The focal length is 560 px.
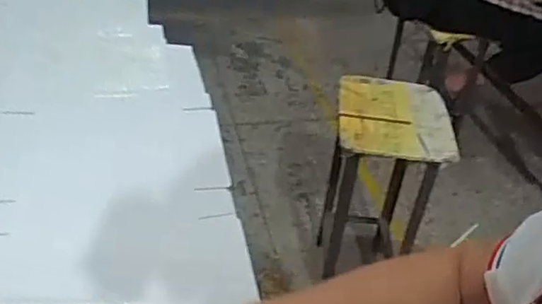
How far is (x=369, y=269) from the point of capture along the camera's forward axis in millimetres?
421

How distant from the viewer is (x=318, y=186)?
1807 millimetres

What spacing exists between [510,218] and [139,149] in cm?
129.6

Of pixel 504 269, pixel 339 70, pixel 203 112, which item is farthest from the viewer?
pixel 339 70

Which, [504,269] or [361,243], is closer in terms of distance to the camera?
[504,269]

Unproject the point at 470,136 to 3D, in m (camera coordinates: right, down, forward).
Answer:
(0.704, -0.054, 1.982)

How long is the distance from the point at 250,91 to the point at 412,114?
40.14 inches

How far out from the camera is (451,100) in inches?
73.80

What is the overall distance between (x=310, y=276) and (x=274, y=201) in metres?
0.363

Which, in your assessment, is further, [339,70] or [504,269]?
[339,70]

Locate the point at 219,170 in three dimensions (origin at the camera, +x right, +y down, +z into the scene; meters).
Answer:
(-0.063, 0.023, 0.693)

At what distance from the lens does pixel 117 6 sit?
3.731ft

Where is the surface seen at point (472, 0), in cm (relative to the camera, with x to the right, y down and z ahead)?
(56.7, -42.7, 157.9)

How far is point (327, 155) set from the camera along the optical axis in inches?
75.26

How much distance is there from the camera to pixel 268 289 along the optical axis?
4.750ft

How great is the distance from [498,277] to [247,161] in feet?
4.927

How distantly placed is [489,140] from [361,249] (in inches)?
31.40

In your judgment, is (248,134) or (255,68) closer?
(248,134)

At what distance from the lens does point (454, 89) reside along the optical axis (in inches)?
72.11

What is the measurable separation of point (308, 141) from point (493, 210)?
652 millimetres

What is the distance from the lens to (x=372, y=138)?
110.0 centimetres

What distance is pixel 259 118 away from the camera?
201.5 cm

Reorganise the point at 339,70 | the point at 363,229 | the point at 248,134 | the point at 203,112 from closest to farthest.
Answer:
the point at 203,112
the point at 363,229
the point at 248,134
the point at 339,70
